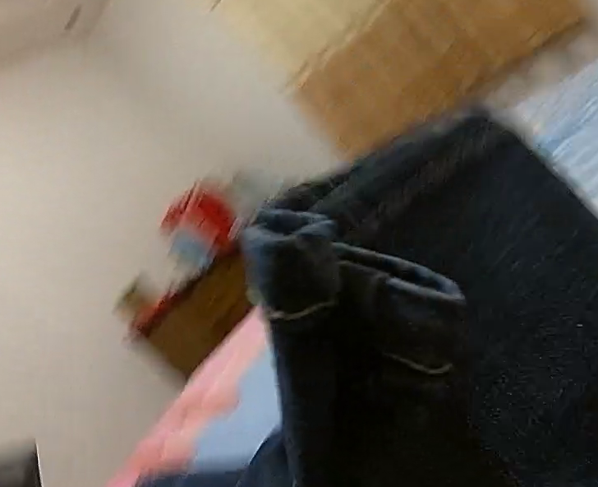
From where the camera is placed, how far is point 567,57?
1952 millimetres

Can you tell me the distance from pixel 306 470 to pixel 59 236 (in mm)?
2786

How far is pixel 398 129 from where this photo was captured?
2.505 meters

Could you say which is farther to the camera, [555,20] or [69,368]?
[69,368]

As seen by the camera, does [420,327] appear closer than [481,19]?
Yes

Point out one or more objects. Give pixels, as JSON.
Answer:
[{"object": "pants", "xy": [453, 315]}]

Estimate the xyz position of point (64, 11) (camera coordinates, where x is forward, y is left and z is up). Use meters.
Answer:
(2.824, 1.533, 1.611)

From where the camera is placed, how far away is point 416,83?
2.344 m

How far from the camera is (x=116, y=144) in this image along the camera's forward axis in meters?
3.022

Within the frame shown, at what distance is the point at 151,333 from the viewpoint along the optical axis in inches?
96.61

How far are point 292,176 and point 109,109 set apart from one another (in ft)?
4.297

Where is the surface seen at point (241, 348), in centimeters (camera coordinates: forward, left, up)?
(92.2, 10.9, -19.4)

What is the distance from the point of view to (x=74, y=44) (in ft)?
10.399

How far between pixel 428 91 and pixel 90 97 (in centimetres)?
212.7

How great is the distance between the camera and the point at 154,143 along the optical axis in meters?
3.191

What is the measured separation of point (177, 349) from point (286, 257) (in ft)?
8.087

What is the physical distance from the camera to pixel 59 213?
260.1cm

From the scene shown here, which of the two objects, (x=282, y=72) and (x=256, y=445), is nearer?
(x=256, y=445)
